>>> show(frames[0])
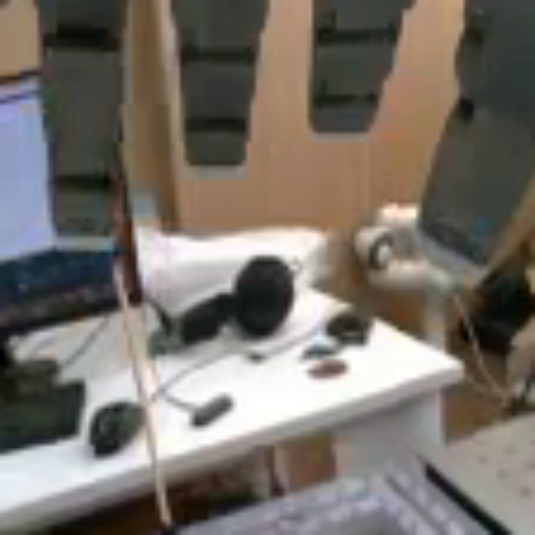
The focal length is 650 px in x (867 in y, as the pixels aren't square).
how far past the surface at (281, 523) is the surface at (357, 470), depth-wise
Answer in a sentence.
Relative to the camera, the surface at (357, 470) is deeper than the surface at (281, 523) by 40.0 centimetres.

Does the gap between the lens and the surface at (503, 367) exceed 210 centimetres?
yes

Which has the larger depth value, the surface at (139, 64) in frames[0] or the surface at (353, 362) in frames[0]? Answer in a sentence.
As for the surface at (139, 64) in frames[0] and the surface at (353, 362) in frames[0], the farther away is the surface at (139, 64) in frames[0].

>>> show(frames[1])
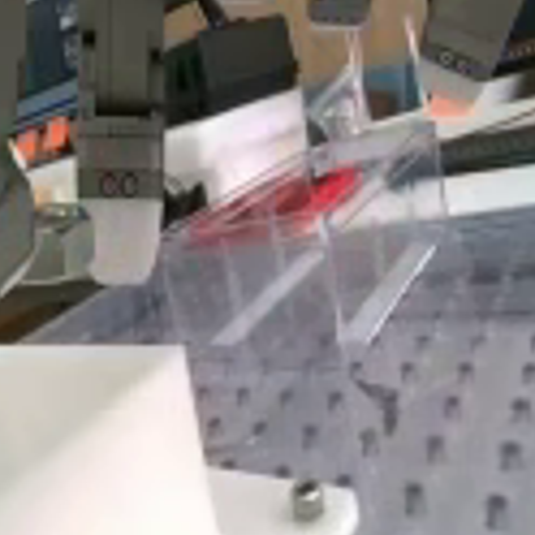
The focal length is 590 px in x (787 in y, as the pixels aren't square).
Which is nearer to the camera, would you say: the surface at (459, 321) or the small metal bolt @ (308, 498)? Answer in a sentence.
Between the small metal bolt @ (308, 498) and the surface at (459, 321), the nearer to the camera turns out to be the small metal bolt @ (308, 498).

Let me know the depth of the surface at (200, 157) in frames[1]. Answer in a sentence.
The camera depth at the surface at (200, 157) in frames[1] is 119.2 centimetres.

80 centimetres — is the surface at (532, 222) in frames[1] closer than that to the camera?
yes

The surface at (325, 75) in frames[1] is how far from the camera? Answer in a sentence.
Looking through the camera, the surface at (325, 75) in frames[1] is about 288.8 centimetres away.

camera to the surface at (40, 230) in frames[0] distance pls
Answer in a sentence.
The estimated depth of the surface at (40, 230) in frames[0] from the camera is 105.6 centimetres.

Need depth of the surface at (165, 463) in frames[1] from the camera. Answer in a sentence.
Seen from the camera, the surface at (165, 463) in frames[1] lies at a depth of 16.0 centimetres.

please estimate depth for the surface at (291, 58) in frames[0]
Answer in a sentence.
The range from the camera to the surface at (291, 58) in frames[0] is 281.1 centimetres.

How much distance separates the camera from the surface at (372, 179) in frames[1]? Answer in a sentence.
Looking through the camera, the surface at (372, 179) in frames[1] is about 32.0 centimetres away.

